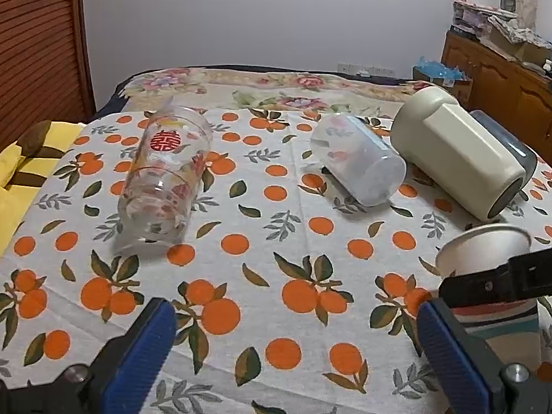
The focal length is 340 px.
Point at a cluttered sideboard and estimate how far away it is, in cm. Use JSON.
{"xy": [515, 95], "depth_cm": 150.2}
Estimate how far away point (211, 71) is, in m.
1.283
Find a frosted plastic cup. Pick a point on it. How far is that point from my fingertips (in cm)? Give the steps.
Where the fingertips would meet: at (297, 298), depth: about 13.1 cm
Frosted plastic cup: at (357, 158), depth: about 28.3 cm
Ahead = object depth - fingertip depth = 28.3 - 13.1 = 15.2 cm
Right of the fingertips: about 5.1 cm
Down from the fingertips: about -7.8 cm
Distance = sqrt(ahead^2 + right^2 + down^2) = sqrt(15.2^2 + 5.1^2 + (-7.8)^2) = 17.8 cm
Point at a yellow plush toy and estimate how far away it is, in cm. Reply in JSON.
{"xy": [13, 180], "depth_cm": 40.9}
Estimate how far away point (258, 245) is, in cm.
25.4
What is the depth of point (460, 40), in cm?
191.1
